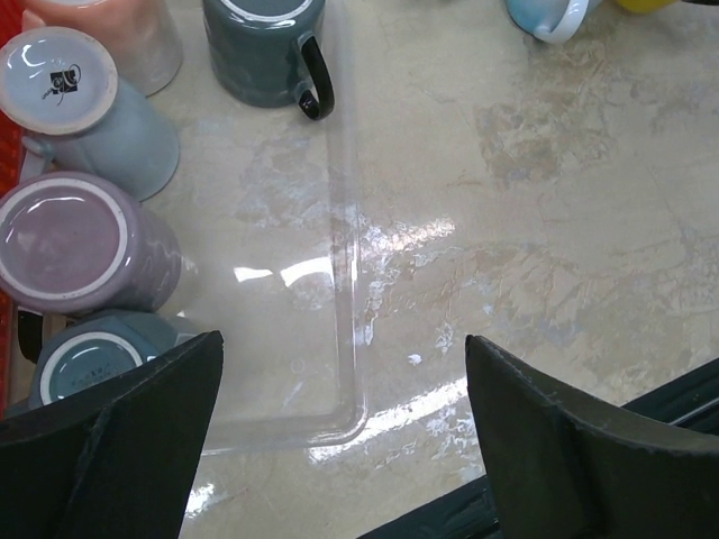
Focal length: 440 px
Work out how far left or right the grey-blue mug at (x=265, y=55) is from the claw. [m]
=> left: 0.061 m
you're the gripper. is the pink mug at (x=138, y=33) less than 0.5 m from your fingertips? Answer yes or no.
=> yes
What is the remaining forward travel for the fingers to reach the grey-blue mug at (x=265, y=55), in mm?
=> 236 mm
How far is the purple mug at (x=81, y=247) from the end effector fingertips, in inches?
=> 7.2 in
